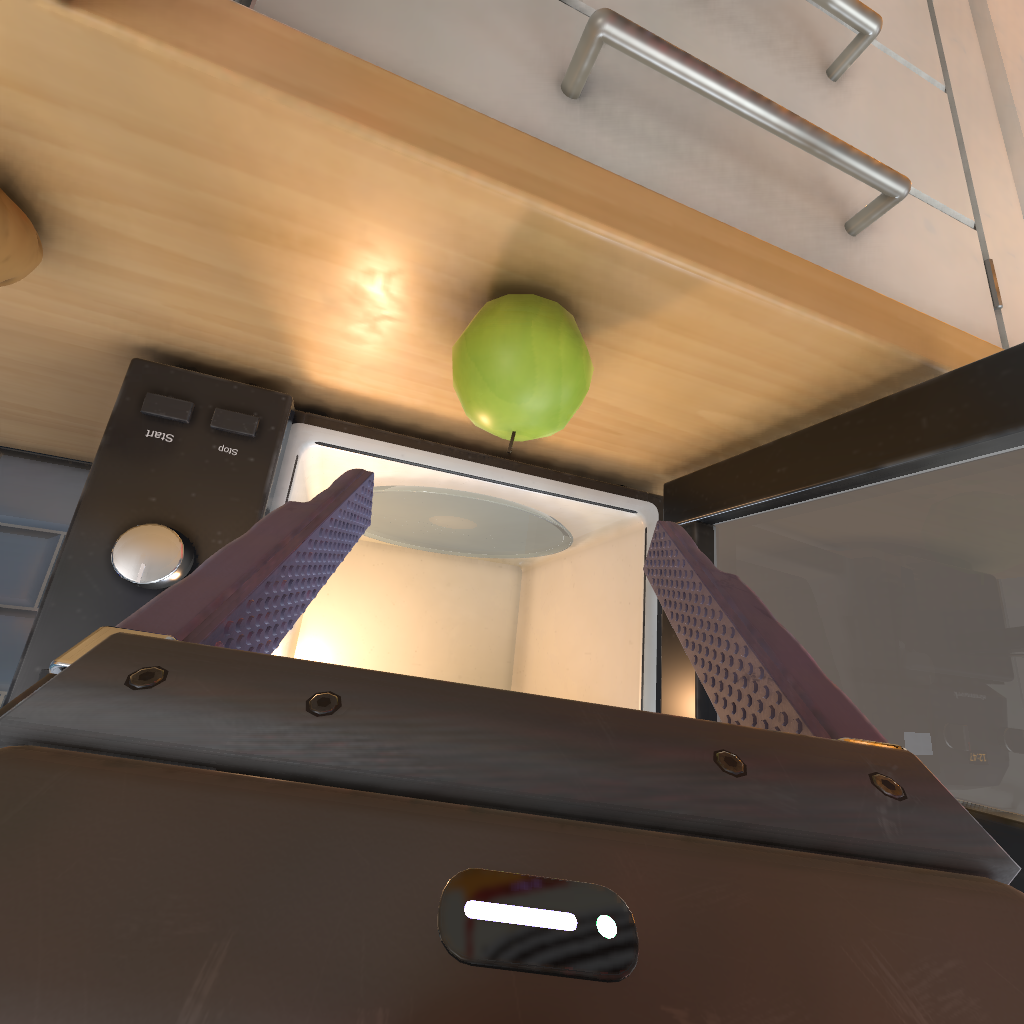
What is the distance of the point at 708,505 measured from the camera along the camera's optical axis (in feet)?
1.411

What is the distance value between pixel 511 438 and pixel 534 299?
0.075 metres

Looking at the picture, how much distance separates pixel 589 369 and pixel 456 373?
7.4 centimetres

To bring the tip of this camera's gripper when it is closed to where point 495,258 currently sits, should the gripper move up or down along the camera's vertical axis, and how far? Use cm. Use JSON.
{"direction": "up", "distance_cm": 13.6}

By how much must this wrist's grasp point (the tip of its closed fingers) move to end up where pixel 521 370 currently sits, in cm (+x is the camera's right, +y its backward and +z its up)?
(0.4, -4.1, 7.6)

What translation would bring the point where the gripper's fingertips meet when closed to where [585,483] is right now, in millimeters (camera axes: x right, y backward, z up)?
(74, -292, 33)

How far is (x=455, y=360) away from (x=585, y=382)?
0.073 meters

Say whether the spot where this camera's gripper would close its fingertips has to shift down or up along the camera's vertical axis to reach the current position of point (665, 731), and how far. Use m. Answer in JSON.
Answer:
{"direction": "down", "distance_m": 0.029}

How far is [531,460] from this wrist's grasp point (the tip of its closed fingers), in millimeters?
306

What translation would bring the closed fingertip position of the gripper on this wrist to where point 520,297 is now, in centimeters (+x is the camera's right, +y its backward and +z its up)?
(0.4, -5.6, 12.0)

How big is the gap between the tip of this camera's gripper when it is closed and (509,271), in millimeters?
144

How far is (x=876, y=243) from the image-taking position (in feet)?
1.159

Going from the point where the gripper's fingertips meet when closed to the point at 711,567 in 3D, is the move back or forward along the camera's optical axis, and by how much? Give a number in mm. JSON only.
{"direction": "back", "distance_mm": 42}

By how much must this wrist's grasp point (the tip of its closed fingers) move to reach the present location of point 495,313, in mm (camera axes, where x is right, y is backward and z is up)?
(-9, -50, 109)

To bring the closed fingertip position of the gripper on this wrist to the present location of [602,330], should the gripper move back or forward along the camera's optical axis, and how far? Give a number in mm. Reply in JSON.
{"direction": "forward", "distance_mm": 93}

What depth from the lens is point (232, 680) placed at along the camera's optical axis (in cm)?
6.9

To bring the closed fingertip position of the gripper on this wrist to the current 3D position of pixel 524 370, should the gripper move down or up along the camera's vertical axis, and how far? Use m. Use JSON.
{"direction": "up", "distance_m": 0.076}

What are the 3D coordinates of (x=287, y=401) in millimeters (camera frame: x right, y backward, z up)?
(-177, -387, 87)

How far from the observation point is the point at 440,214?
0.233 meters

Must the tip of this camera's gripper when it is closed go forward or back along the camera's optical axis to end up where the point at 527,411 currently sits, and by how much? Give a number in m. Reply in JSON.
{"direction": "forward", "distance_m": 0.052}
